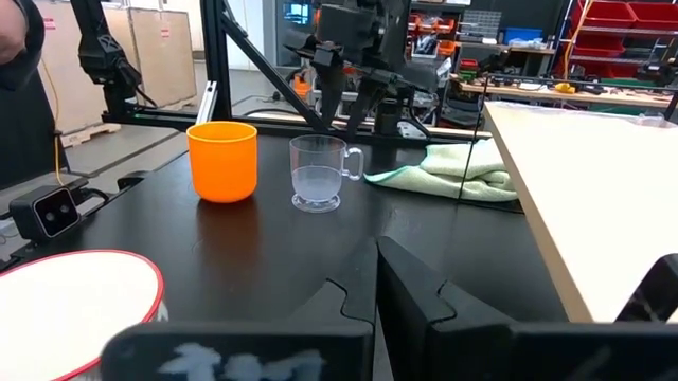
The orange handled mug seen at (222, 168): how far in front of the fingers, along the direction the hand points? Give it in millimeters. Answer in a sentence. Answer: The gripper's remaining advance to be level with the orange handled mug seen at (222, 168) is 310 mm.
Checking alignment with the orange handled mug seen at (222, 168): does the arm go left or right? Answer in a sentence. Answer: Relative to the gripper, the orange handled mug seen at (222, 168) is on the left.
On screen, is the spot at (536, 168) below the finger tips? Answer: No.
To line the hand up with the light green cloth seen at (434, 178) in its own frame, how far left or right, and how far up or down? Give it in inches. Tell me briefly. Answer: The gripper should go 5.1 in right and 4.2 in down.
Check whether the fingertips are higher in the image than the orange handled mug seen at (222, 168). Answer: No.
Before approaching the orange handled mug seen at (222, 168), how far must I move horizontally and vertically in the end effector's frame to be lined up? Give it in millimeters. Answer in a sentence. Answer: It's 158 mm left and 65 mm down in the gripper's frame.
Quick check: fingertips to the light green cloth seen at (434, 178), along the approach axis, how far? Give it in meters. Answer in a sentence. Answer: In the pointing direction, the distance still to close between the jaws and the light green cloth seen at (434, 178) is 0.400 m.
